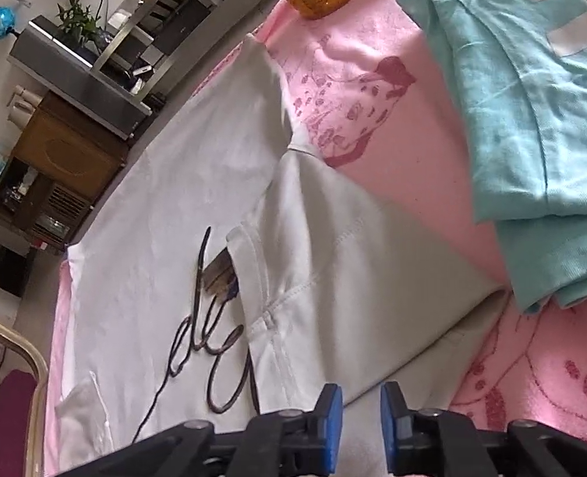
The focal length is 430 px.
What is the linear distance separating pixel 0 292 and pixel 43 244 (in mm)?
1183

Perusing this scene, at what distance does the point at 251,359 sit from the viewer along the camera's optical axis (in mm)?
232

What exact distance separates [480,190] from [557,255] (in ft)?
0.127

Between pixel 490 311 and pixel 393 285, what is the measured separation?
4.9cm

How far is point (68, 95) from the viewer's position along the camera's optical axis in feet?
6.625

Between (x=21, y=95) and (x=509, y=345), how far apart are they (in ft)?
8.329

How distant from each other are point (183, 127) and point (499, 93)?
0.444 metres

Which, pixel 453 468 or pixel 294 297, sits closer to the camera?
pixel 453 468

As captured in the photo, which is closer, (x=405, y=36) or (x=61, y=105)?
(x=405, y=36)

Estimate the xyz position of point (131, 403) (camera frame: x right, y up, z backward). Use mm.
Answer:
(-131, -122, -306)

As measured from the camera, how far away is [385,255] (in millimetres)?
202

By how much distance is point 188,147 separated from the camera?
482 millimetres

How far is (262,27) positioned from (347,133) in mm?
315

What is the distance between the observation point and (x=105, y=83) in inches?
80.38

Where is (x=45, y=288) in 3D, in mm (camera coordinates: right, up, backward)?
(-1684, -271, -2576)

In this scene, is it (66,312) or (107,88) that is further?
(107,88)

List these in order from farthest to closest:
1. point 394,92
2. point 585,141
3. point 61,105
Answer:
point 61,105
point 394,92
point 585,141

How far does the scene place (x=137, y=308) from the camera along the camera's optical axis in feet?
1.227

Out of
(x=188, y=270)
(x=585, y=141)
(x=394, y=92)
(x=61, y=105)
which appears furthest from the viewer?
(x=61, y=105)

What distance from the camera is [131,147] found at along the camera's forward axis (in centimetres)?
230.9

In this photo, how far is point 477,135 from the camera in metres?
0.156

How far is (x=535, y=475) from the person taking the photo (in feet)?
0.189

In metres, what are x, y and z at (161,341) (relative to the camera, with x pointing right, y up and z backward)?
(-0.104, -0.076, -0.318)
